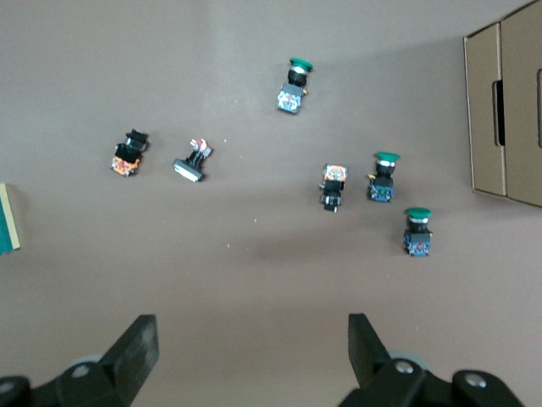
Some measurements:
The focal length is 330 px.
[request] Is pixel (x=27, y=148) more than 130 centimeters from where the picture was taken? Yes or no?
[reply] No.
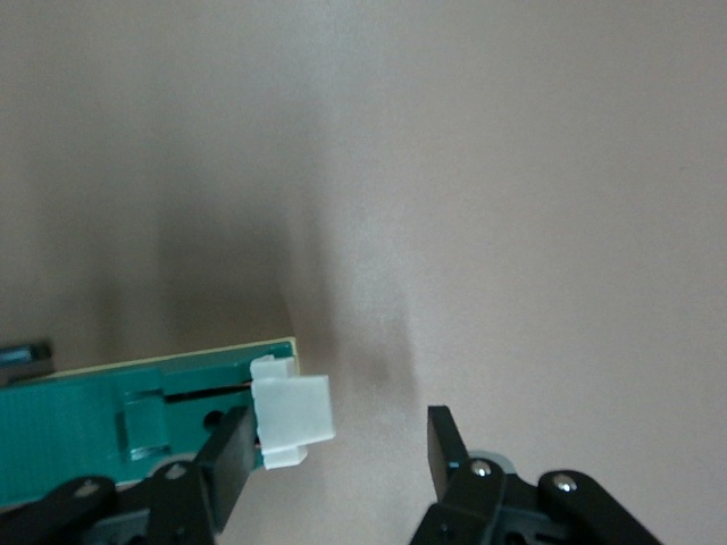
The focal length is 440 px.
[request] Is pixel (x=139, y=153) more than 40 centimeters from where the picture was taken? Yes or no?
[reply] No.
